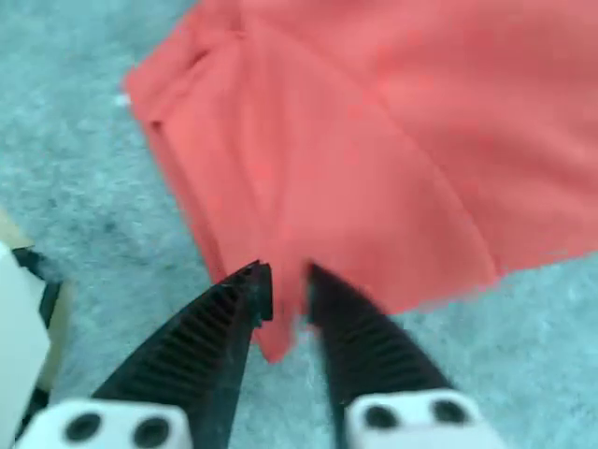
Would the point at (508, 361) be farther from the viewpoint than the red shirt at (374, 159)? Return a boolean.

True

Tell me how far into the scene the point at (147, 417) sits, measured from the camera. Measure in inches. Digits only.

2.9

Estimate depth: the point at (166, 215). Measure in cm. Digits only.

14.8

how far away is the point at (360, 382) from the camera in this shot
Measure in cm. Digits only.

8.6

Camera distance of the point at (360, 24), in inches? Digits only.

5.2

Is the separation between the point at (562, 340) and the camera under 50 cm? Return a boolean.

True

